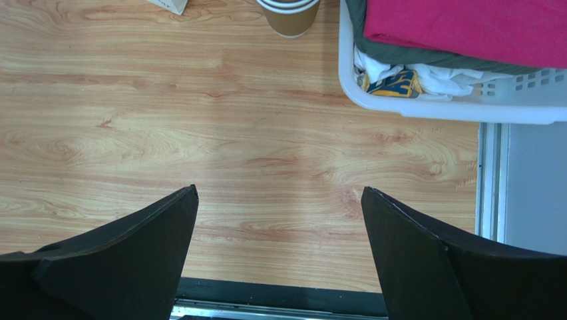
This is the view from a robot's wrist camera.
<question>side-to-side offset of the cup at pixel (290, 15) from fingertips</question>
<answer>1.2 centimetres to the right.</answer>
<question>gripper to the pink cloth at pixel (510, 31): go left or go right?
[A] right
[B] left</question>
<answer>A</answer>
<question>how far ahead of the gripper tips is the white basket at pixel (522, 99) along its axis
[A] 37.1 centimetres
[B] 18.2 centimetres
[C] 76.0 centimetres</question>
<answer>B</answer>
<question>How far do I need to slide sideways to line up with the white basket at pixel (522, 99)?
[A] 28.3 centimetres to the left
[B] 28.3 centimetres to the right</question>
<answer>B</answer>
<question>Along the approach direction, how far is the pink cloth at pixel (510, 31) past the fingertips?
[A] 17.1 centimetres
[B] 8.9 centimetres</question>
<answer>A</answer>
